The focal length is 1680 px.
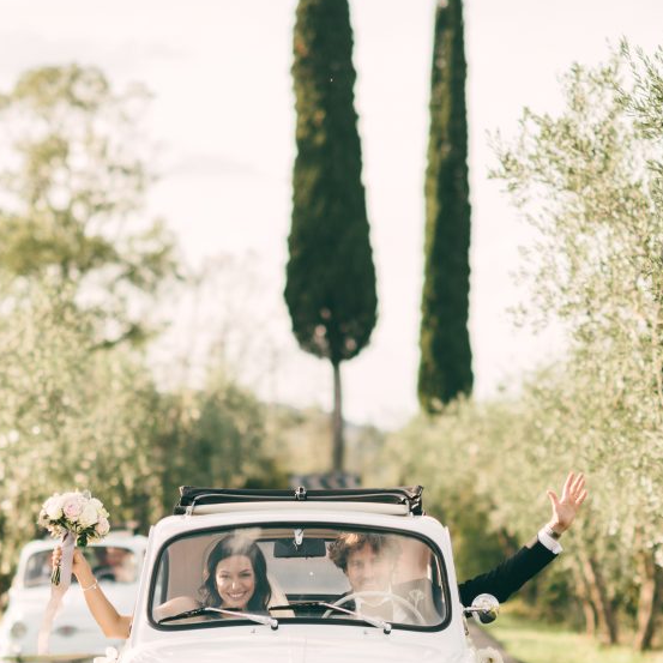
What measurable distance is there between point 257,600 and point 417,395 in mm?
50732

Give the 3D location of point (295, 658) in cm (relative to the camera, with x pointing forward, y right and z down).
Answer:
(803, -17, 157)

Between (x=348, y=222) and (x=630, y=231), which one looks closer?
(x=630, y=231)

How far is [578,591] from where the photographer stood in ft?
141

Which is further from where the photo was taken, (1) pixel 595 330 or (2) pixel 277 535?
(1) pixel 595 330

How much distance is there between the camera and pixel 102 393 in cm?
3875

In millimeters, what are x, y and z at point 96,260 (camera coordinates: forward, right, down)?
(54463, -7623, -2294)

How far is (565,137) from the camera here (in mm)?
14514

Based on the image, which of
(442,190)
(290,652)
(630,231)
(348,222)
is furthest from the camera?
(442,190)

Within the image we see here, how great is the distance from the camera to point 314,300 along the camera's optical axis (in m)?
48.2

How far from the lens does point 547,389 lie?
960 inches

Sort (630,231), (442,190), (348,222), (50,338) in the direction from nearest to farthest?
(630,231), (50,338), (348,222), (442,190)

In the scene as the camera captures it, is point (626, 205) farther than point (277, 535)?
Yes

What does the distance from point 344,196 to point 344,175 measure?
22.9 inches

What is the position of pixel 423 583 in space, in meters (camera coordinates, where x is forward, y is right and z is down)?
(8.91, 0.49, 1.34)

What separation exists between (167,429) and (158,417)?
5.38 feet

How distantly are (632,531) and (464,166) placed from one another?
131 feet

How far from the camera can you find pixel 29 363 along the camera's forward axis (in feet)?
92.3

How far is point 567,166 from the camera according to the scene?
14.5 meters

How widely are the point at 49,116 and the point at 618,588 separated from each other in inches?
1049

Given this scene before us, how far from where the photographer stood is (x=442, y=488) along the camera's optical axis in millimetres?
59654

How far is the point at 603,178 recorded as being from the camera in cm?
1428

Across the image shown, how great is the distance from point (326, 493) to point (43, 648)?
6.29 feet
